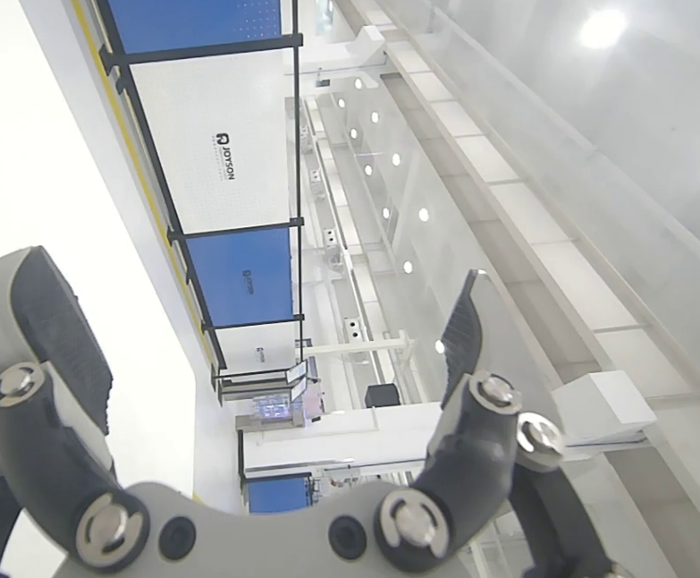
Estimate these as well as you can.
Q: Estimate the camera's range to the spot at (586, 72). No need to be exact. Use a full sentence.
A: From the lens, the spot at (586, 72) is about 3.88 m away.
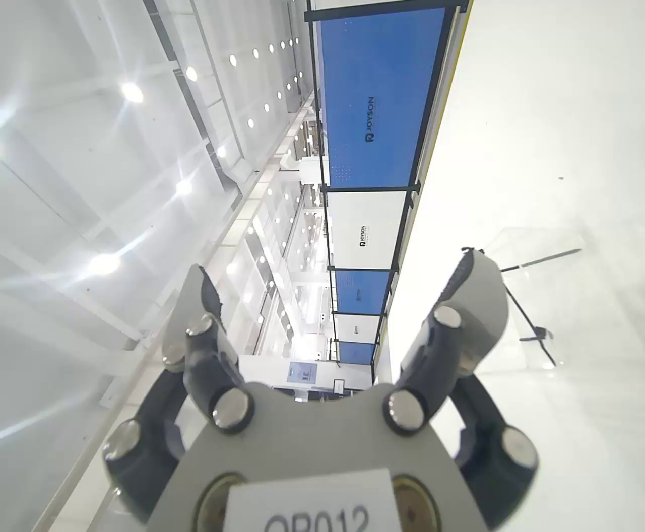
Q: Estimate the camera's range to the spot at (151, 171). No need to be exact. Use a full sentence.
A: From the lens, the spot at (151, 171) is about 3.69 m away.
